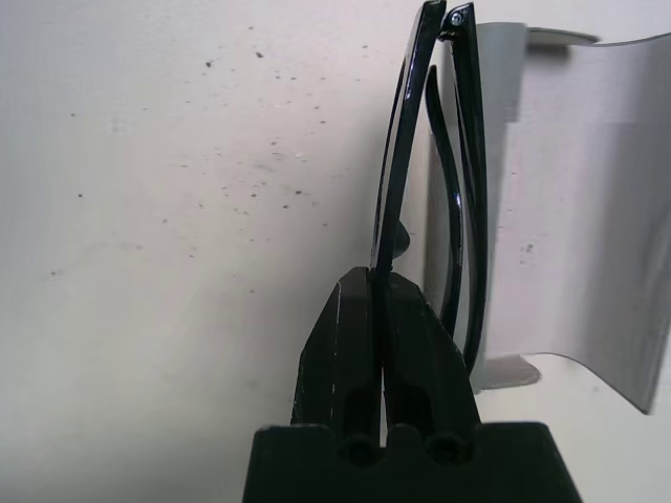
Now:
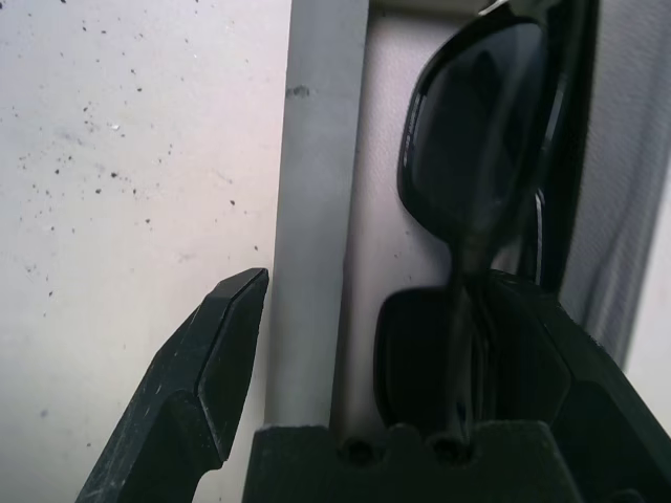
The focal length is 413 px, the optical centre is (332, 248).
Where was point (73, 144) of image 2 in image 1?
[266, 172]
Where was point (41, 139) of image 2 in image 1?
[240, 170]
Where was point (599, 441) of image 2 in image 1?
on the gripper
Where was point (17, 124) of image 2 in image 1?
[220, 159]
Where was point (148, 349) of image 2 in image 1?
hidden
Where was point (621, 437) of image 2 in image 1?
on the gripper
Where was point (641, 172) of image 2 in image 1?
out of view
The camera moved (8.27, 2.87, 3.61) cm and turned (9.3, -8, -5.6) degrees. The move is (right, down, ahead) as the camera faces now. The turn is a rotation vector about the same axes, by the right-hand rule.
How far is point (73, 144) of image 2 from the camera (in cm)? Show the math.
Same point in image 1: (266, 172)
Lens distortion: small
Corrected for the turn = (266, 172) rotated by (-9.3, 8, 5.6) degrees = (329, 237)
Shift in x = 329 - 73 = 256 px
Pixels from centre = 329 - 332 = -3 px
Depth = (focal length * move right - pixels from centre * move ahead) / shift = (413 * 8.27 - (-3) * 3.61) / 256 = (3415.51 - (-10.83)) / 256 = 3426.34 / 256 = 13.4 cm
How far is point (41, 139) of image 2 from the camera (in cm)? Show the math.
Same point in image 1: (240, 170)
Lens distortion: small
Corrected for the turn = (240, 170) rotated by (-9.3, 8, 5.6) degrees = (305, 233)
Shift in x = 305 - 41 = 264 px
Pixels from centre = 305 - 332 = -27 px
Depth = (focal length * move right - pixels from centre * move ahead) / shift = (413 * 8.27 - (-27) * 3.61) / 264 = (3415.51 - (-97.47)) / 264 = 3512.98 / 264 = 13.3 cm
